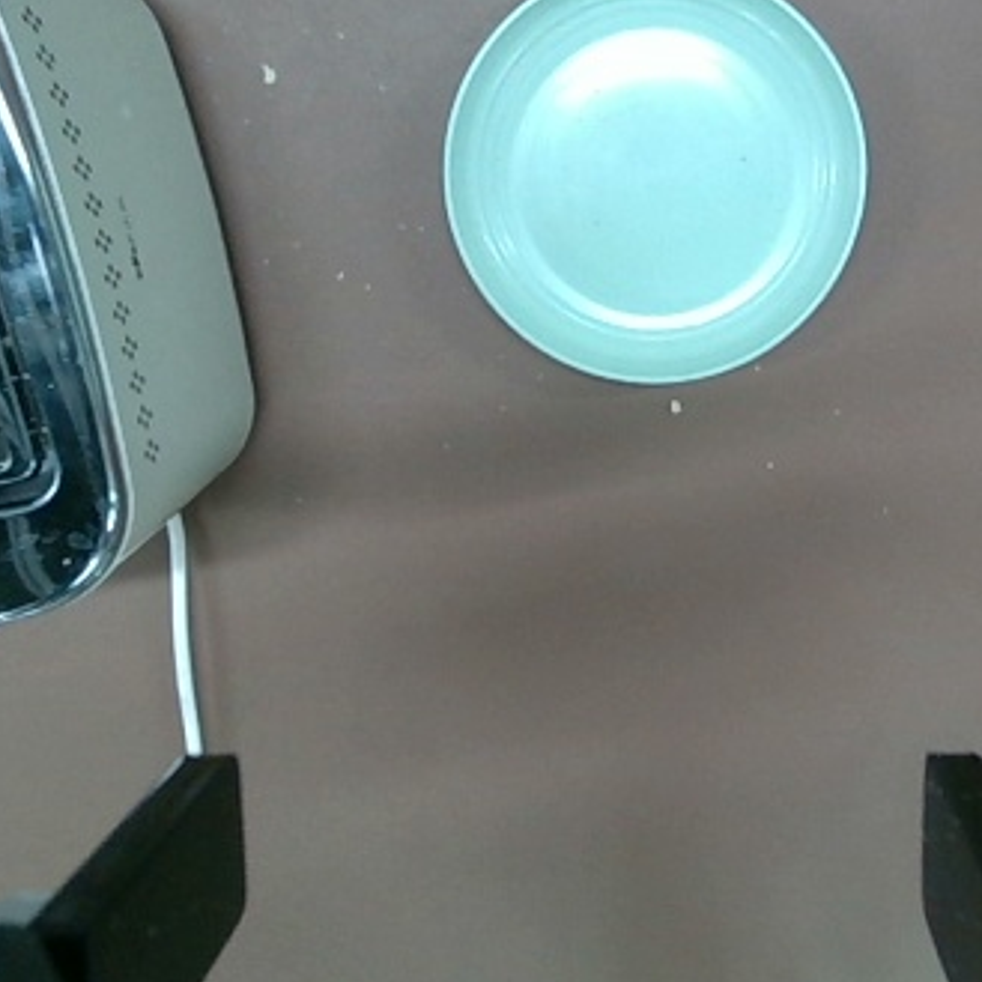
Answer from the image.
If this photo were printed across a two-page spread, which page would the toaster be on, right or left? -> left
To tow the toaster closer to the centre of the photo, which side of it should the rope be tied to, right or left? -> right
